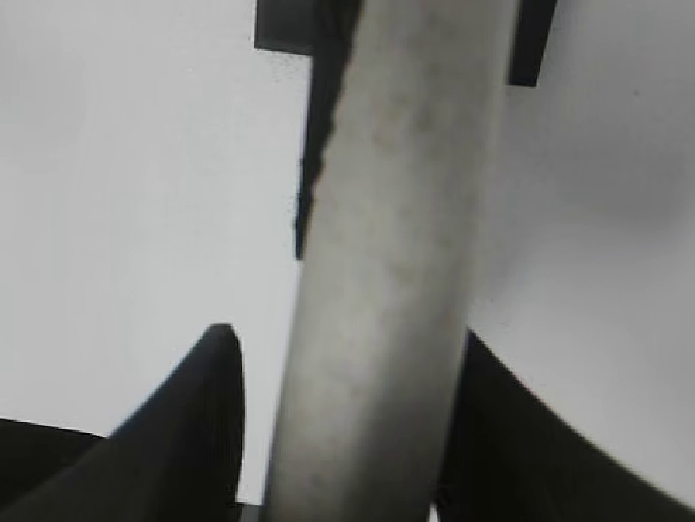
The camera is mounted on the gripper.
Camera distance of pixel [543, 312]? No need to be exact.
23 cm.
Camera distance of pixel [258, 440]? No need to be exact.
27 cm.
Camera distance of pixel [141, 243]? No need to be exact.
23 cm.
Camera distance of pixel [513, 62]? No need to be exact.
19 cm.
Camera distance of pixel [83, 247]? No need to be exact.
23 cm.
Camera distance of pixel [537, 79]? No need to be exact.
19 cm.
